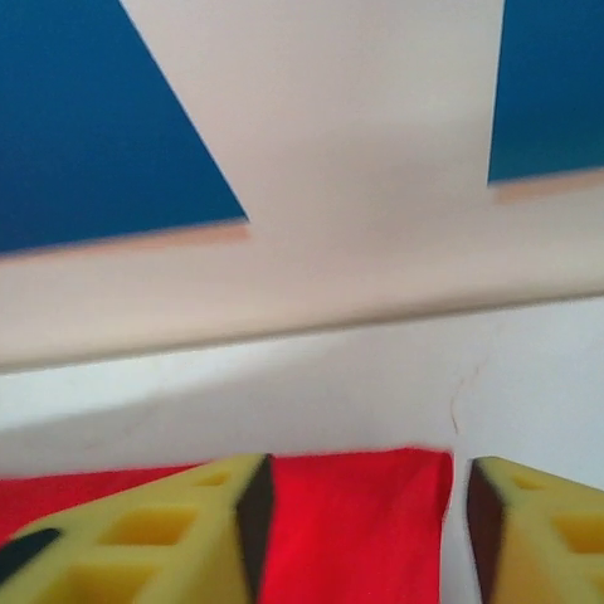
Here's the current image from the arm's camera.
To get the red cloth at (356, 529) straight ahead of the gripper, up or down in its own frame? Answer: down
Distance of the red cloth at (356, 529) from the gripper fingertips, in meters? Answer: 0.226
